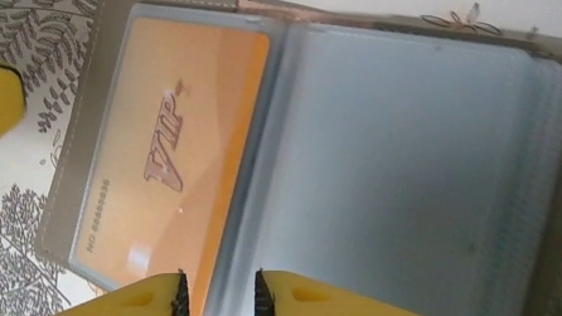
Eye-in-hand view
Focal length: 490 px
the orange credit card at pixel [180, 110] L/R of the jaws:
left
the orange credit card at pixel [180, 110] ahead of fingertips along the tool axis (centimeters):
7.0
